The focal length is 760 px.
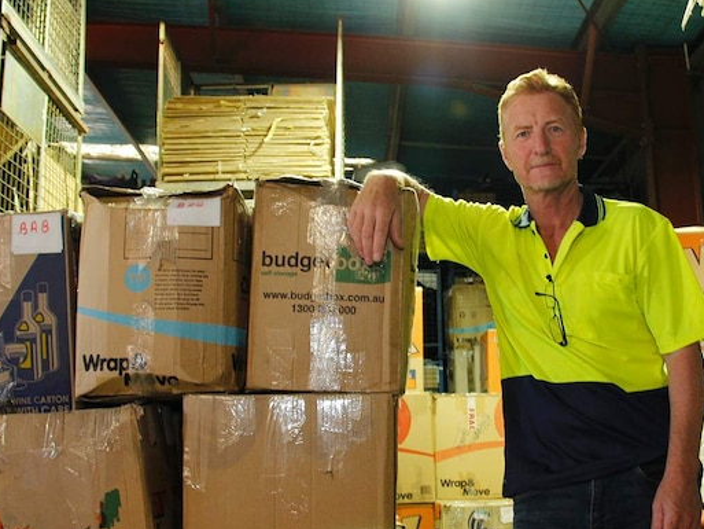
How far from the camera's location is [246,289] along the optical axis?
1913mm

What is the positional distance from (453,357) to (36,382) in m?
6.85

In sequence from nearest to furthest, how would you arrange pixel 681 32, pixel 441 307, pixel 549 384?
pixel 549 384 < pixel 681 32 < pixel 441 307

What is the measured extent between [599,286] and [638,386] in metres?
0.25

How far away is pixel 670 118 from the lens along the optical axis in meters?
6.18

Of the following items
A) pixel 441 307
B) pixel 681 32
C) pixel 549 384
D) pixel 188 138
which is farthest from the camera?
pixel 441 307

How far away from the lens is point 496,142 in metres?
7.94

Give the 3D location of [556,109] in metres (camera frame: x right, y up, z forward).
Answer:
(0.50, 0.38, 1.84)

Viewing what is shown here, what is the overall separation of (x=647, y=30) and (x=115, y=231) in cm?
533

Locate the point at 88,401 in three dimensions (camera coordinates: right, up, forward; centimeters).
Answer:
(-63, -33, 186)

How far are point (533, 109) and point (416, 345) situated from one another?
4.79 meters

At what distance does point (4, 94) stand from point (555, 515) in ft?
9.22

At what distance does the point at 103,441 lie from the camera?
1.78 metres

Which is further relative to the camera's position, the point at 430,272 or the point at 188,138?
the point at 430,272

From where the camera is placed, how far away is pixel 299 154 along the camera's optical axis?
4825 mm

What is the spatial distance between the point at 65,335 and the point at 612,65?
5410 mm

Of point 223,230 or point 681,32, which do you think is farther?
point 681,32

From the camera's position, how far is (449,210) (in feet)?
6.44

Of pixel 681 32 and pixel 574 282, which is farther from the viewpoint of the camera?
pixel 681 32

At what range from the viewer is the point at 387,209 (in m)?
1.80

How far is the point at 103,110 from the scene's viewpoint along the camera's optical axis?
284 inches

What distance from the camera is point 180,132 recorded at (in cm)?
485

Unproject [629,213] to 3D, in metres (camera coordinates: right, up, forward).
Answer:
(0.66, 0.12, 1.78)
